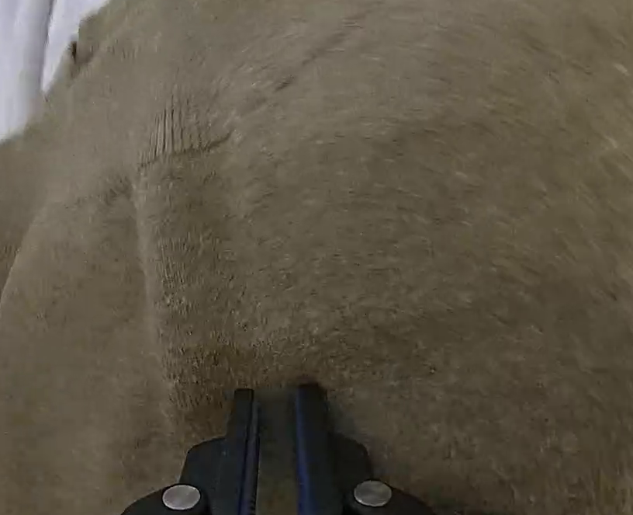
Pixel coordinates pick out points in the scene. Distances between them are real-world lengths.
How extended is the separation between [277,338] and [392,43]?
0.276 feet

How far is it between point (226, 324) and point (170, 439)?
0.125 ft

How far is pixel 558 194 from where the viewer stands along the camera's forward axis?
9.5cm

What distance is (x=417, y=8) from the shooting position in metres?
0.12

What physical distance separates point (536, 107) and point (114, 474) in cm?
15.6

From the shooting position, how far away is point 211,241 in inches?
5.09

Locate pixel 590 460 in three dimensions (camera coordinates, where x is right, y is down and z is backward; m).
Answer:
(0.057, 0.040, -0.079)

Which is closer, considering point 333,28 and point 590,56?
point 590,56

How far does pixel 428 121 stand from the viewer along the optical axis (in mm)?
111

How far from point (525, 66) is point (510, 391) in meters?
0.08

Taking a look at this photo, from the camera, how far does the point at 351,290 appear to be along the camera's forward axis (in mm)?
111

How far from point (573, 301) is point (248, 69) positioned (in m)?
0.11

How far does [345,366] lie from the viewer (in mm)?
107

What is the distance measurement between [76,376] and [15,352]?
0.04m

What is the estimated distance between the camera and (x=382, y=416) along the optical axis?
0.10 metres

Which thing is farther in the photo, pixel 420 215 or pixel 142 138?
pixel 142 138

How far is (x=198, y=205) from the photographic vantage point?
5.26 inches

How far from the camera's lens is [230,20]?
0.15 metres

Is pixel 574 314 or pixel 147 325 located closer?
pixel 574 314

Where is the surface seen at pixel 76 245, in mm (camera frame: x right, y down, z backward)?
(-87, -5, -159)

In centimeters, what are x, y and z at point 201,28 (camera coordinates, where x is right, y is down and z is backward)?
(-4.0, -8.4, -15.6)
